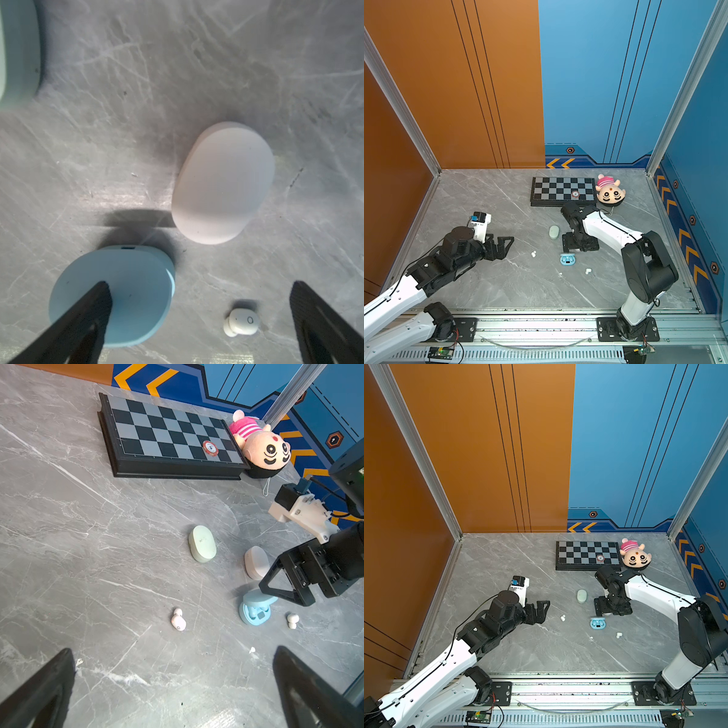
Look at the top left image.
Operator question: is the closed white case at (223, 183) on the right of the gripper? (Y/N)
Y.
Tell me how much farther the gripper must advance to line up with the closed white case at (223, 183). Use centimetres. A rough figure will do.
2 centimetres.
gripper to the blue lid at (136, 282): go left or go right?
Left.
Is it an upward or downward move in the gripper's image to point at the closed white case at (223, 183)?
Up.
